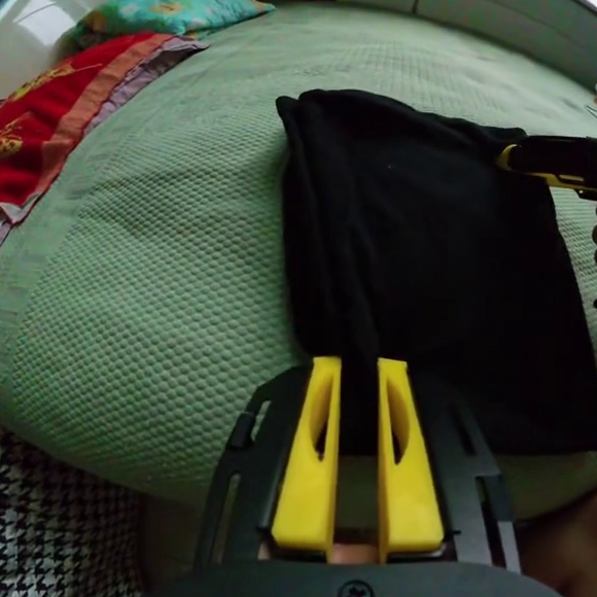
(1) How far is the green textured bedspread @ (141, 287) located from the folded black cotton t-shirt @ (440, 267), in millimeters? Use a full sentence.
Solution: Measured in 3D, the distance from the green textured bedspread @ (141, 287) to the folded black cotton t-shirt @ (440, 267) is 273 millimeters.
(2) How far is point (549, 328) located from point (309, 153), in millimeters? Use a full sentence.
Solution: Measured in 3D, the distance from point (549, 328) to point (309, 153) is 282 millimeters.
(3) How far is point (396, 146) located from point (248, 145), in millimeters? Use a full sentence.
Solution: Measured in 3D, the distance from point (396, 146) to point (248, 145) is 168 millimeters.
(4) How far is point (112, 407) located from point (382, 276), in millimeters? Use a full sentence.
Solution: Measured in 3D, the distance from point (112, 407) to point (382, 276) is 261 millimeters.
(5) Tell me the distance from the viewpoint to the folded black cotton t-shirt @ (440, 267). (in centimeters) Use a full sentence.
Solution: The folded black cotton t-shirt @ (440, 267) is at a depth of 22.7 centimeters.
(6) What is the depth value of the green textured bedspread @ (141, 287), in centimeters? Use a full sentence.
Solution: From the lens, the green textured bedspread @ (141, 287) is about 26.7 centimeters away.
